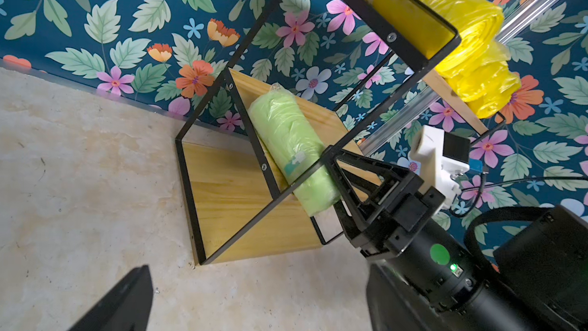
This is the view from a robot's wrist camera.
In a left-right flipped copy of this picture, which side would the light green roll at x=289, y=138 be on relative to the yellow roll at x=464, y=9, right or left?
right
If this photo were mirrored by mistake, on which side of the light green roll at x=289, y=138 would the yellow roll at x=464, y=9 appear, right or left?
left
